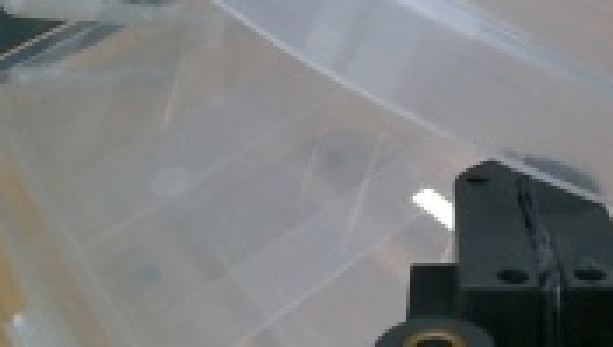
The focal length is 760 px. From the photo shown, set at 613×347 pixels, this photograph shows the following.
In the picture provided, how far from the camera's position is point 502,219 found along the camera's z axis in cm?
9.0

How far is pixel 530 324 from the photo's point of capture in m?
0.075

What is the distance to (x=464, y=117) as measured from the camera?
0.309ft

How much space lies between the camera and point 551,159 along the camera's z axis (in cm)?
9.3

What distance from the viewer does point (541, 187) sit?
102mm

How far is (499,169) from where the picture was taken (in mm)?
116
